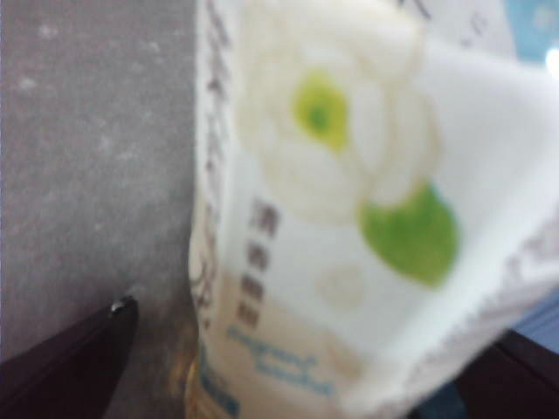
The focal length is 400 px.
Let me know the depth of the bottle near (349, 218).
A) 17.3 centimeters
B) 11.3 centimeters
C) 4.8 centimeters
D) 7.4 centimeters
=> B
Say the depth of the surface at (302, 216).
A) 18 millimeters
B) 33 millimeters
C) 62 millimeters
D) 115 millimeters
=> D
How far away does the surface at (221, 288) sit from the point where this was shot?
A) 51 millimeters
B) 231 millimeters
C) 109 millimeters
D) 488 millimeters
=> C
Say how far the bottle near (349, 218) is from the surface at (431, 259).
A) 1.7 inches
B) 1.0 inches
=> B
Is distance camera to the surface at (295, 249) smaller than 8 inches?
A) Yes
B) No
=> A
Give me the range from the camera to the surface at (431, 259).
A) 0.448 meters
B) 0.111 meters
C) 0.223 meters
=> B
